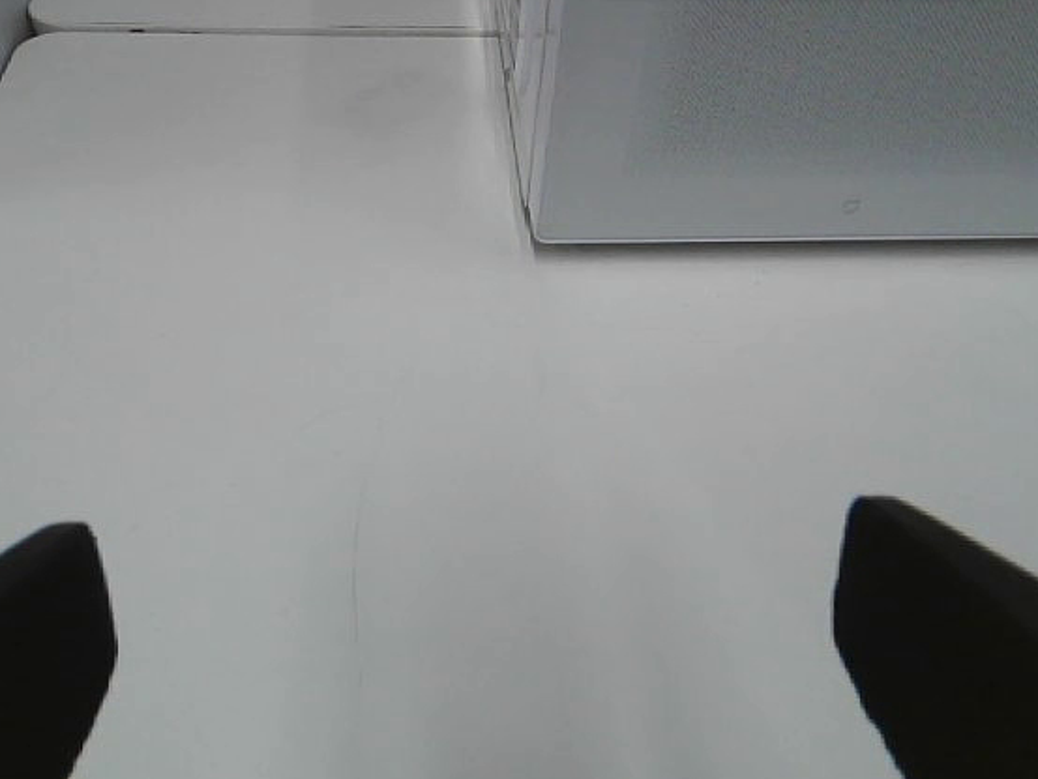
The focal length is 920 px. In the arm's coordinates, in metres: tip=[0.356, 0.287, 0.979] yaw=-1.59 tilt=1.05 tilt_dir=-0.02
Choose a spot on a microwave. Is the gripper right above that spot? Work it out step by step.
Microwave: pixel (681, 113)
Where the gripper would land: below the image
Error right in the image ≈ 0.106 m
Error up in the image ≈ 0.348 m
Image right, in the arm's axes = (cos(yaw), sin(yaw)) = (cos(-1.59), sin(-1.59)) = (-0.019, -1.000)
Image up, in the arm's axes = (-sin(yaw), cos(yaw)) = (1.000, -0.019)
Move = error right * image right + error up * image up = 0.106 * (-0.019, -1.000) + 0.348 * (1.000, -0.019) = (0.346, -0.113) m
Goal = tip + move = (0.356, 0.287) + (0.346, -0.113) = (0.702, 0.174) m
Length of the move = sqrt(0.346^2 + (-0.113)^2) = 0.364 m
Lined up (within 0.02 m)? 0.364 >= 0.02, so no
